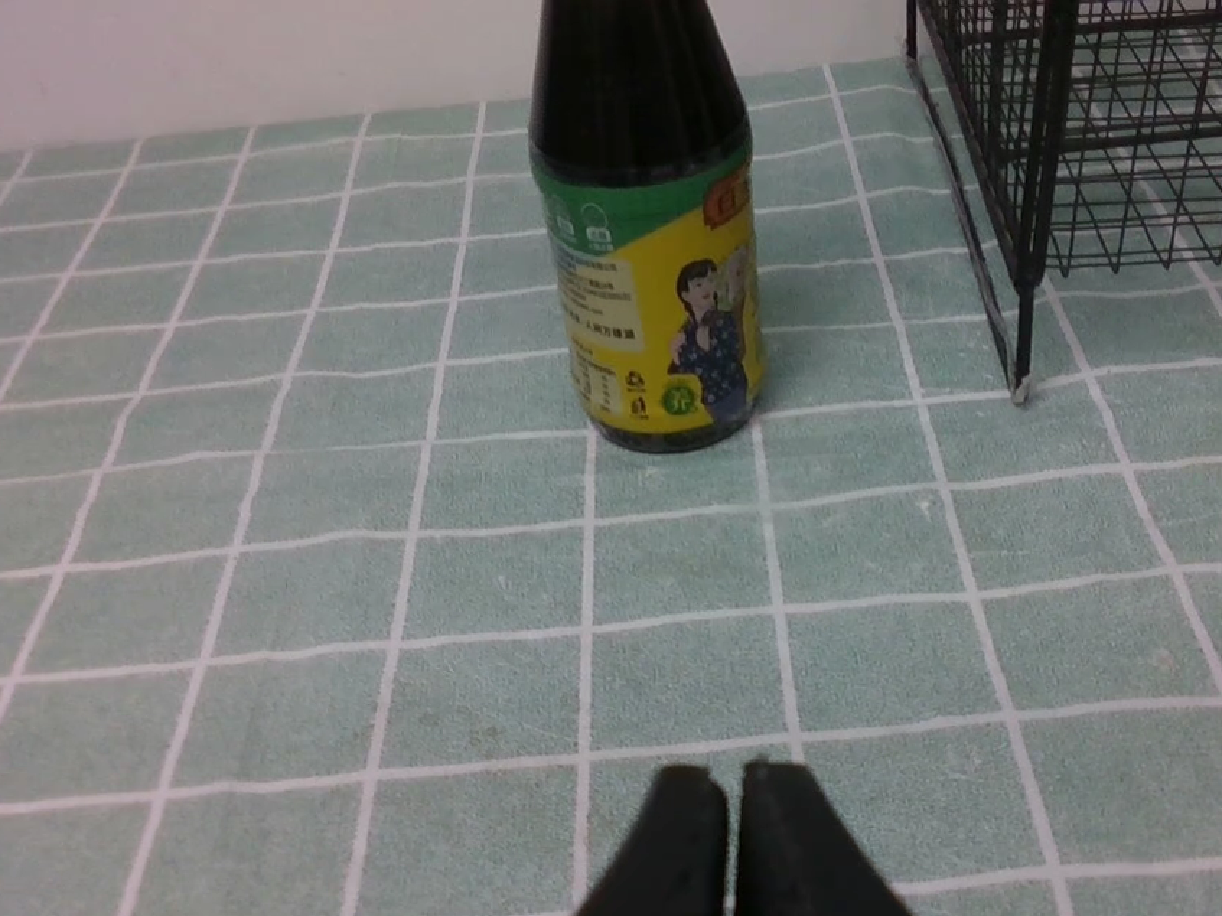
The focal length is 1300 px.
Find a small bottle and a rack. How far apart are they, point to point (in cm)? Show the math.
Small bottle: pixel (642, 146), depth ~ 31.2 cm
Rack: pixel (1149, 103), depth ~ 50.0 cm
Offset in the image plane ~ 19.8 cm
Depth offset = 50.0 - 31.2 = 18.8 cm
Distance = sqrt(offset in the image plane**2 + depth offset**2) = sqrt(19.8**2 + 18.8**2) = 27.3 cm
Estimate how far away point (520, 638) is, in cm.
32.3
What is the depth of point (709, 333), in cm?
34.8
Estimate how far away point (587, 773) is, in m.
0.29
